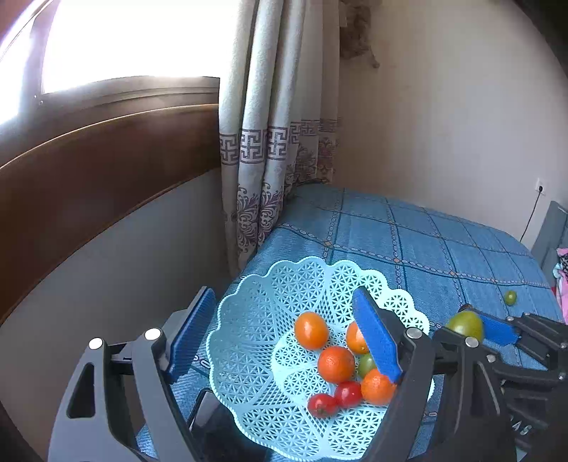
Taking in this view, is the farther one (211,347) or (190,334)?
(211,347)

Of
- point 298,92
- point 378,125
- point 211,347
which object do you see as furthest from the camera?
point 378,125

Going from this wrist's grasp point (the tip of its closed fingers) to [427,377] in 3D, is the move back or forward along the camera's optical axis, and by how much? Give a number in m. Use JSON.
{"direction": "back", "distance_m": 0.084}

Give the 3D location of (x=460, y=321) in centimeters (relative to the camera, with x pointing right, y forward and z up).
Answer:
(11.8, 9.9, -5.8)

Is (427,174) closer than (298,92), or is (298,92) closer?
(298,92)

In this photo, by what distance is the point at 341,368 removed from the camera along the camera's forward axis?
162 mm

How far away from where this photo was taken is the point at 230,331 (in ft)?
0.610

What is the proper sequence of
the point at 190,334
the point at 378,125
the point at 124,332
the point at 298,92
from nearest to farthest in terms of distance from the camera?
the point at 190,334 → the point at 124,332 → the point at 298,92 → the point at 378,125

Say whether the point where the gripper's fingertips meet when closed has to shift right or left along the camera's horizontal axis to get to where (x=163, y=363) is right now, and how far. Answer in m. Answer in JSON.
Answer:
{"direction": "left", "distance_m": 0.042}

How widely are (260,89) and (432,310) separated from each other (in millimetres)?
390

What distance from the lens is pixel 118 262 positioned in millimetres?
206

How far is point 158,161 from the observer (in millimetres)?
237

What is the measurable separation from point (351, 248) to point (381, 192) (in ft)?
3.100

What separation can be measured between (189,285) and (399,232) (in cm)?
41.5

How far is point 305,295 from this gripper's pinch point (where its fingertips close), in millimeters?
129

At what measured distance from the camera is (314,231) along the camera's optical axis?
386mm

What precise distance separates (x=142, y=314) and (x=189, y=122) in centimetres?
28.0

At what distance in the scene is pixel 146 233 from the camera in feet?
0.798

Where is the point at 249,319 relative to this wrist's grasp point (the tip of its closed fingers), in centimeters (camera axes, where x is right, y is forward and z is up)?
(-3.4, 8.1, -5.4)

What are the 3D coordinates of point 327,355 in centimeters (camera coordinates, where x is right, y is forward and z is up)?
(4.1, 17.3, -11.0)

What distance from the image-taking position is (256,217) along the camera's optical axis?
348 mm

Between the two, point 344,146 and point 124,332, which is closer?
point 124,332

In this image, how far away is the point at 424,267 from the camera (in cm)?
32.6

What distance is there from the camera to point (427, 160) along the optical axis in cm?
95.5

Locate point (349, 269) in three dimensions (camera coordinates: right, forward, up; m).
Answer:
(0.080, 0.249, -0.043)

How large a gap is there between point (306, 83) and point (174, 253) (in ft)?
1.652

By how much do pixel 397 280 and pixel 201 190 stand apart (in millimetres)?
340
